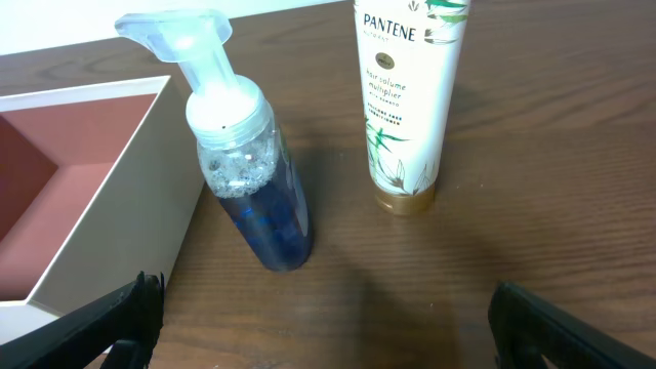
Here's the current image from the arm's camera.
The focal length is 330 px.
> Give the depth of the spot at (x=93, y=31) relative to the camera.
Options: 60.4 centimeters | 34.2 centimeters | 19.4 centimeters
60.4 centimeters
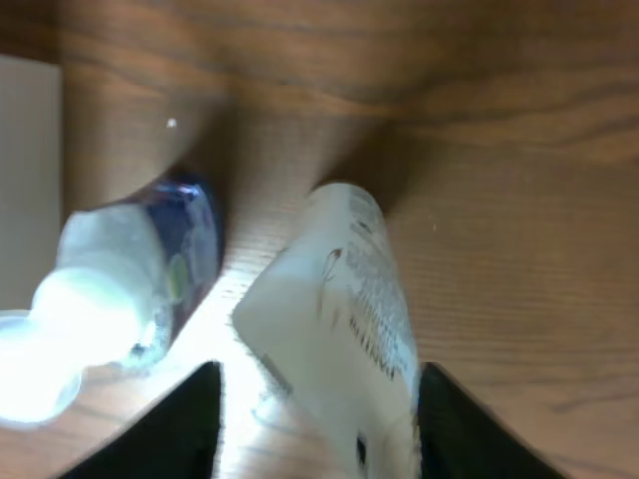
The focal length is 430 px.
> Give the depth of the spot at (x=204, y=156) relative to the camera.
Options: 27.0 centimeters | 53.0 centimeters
27.0 centimeters
